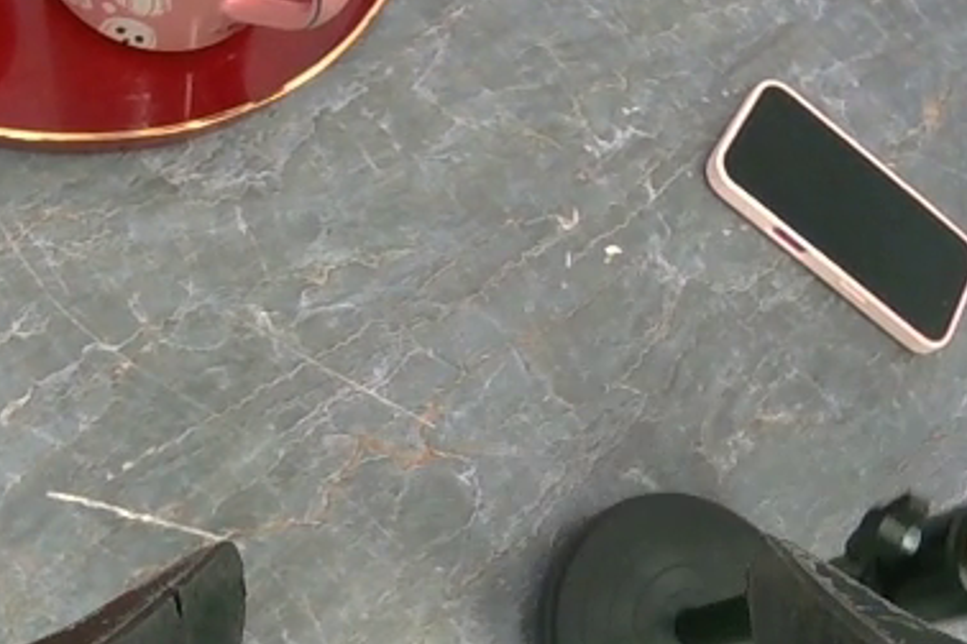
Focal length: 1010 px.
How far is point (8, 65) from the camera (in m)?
0.375
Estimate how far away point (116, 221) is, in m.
0.381
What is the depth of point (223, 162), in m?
0.402
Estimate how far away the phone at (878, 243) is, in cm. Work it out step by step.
True size ~ 15.2 cm
Edge pixels: (732, 123), (961, 311)
Size in the image = sqrt((961 - 732)**2 + (311 - 123)**2) = 296 px
Depth = focal length * true size / size in the image = 1010 * 15.2 / 296 = 51.9 cm
